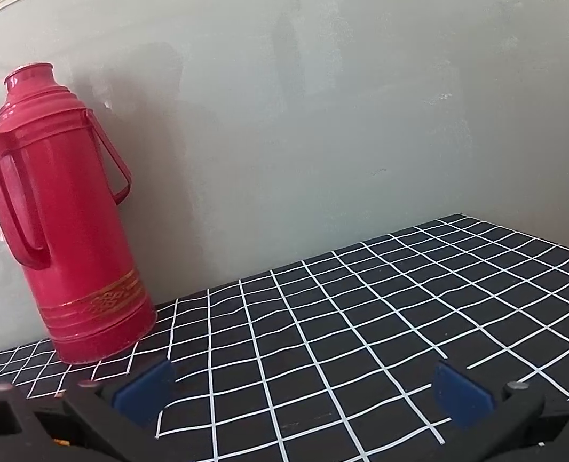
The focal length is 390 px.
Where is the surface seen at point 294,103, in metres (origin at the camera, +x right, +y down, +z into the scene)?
(0.013, -0.180, 0.542)

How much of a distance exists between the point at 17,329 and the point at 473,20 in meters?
0.913

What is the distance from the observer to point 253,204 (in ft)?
1.822

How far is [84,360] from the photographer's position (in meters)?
0.402

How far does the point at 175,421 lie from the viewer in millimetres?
273

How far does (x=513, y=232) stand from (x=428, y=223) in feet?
0.485

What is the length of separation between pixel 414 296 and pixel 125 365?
308mm

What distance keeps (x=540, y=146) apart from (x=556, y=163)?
6.0 cm

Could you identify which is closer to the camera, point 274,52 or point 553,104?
point 274,52

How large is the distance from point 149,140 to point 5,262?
11.51 inches

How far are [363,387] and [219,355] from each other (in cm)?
15.3

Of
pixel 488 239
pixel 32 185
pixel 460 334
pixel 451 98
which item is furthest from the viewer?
pixel 451 98

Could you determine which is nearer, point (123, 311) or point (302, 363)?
point (302, 363)

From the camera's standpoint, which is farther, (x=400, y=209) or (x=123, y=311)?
(x=400, y=209)

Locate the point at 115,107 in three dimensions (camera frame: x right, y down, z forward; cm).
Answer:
(-23.2, -17.3, 49.6)

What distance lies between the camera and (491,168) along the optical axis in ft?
2.036

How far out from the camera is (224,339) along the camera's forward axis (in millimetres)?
392

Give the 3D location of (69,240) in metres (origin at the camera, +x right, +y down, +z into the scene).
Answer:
(-0.231, 0.006, 0.384)

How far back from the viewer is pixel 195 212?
0.542 metres

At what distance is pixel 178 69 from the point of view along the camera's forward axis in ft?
1.654

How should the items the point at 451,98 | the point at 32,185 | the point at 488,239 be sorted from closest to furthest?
the point at 32,185
the point at 488,239
the point at 451,98

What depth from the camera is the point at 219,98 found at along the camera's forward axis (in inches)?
20.56

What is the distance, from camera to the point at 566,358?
0.724 ft
